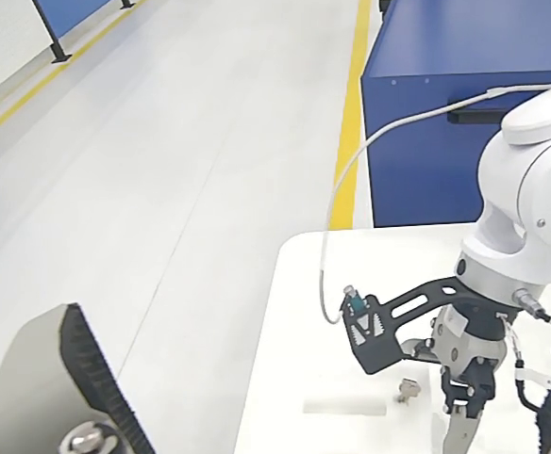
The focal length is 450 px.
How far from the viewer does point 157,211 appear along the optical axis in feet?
6.938

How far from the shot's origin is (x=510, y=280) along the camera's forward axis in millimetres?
321

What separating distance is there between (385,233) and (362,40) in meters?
2.763

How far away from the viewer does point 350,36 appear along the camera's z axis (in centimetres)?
332.3

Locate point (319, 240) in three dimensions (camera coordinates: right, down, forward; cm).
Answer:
(7.5, 2.3, 78.8)

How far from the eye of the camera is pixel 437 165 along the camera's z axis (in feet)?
2.501

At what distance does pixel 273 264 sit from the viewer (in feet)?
5.518

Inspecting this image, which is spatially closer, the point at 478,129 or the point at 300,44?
the point at 478,129

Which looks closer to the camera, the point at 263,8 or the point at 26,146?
the point at 26,146

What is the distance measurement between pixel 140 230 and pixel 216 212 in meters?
0.331

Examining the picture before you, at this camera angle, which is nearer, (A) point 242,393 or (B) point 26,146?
(A) point 242,393

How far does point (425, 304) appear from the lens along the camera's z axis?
13.47 inches

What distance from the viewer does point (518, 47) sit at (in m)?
0.742

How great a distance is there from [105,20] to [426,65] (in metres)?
4.951

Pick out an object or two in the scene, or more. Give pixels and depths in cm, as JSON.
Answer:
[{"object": "blue cabinet", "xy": [477, 89], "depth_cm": 68.4}]

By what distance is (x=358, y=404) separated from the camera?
19.15 inches

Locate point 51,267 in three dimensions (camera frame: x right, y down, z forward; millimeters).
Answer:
(-911, 168, 1957)

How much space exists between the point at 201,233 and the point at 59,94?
2.248m
